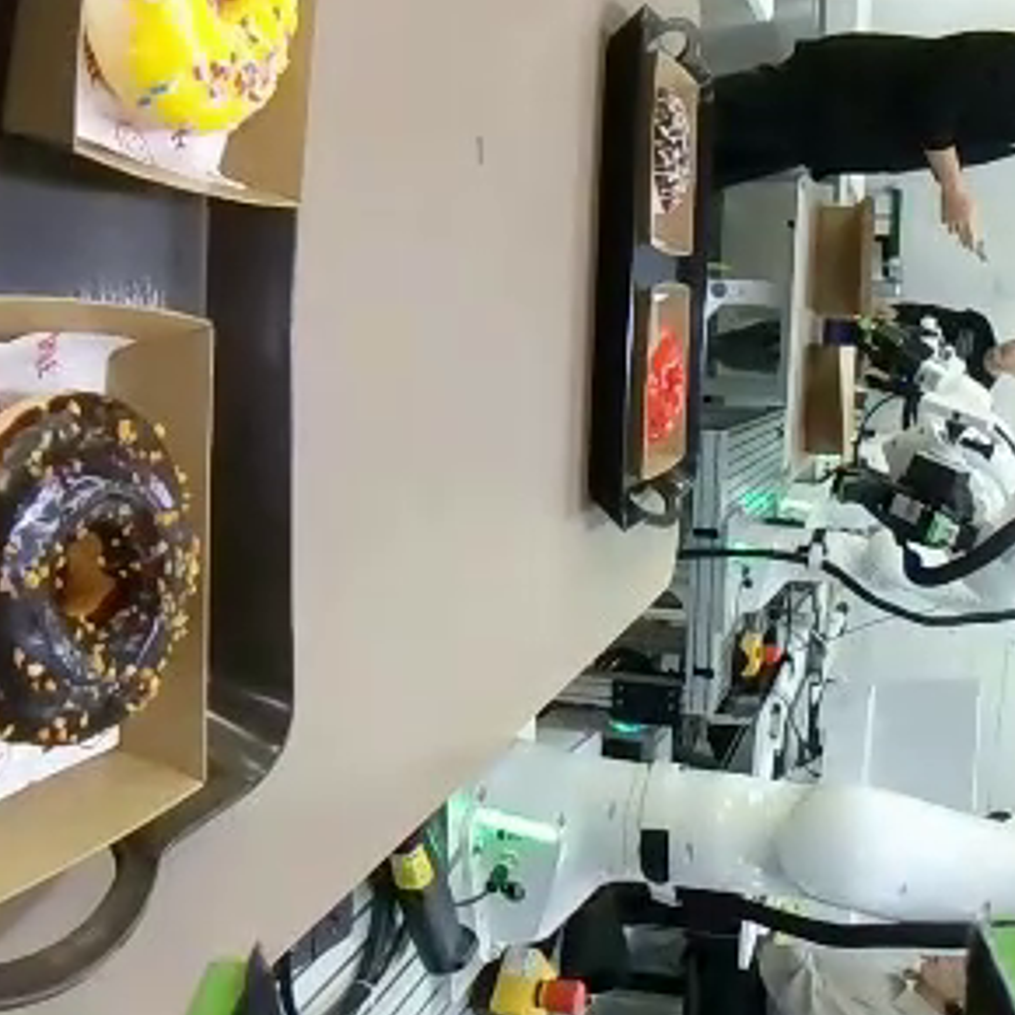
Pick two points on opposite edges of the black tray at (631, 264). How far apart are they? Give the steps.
True span: about 40.6 cm
Opposite edges: (646, 520), (663, 20)
Span in pixels = sqrt((663 - 646)^2 + (520 - 20)^2) = 500 px
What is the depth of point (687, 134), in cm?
100.6
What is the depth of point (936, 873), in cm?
103.4
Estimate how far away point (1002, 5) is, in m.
4.02
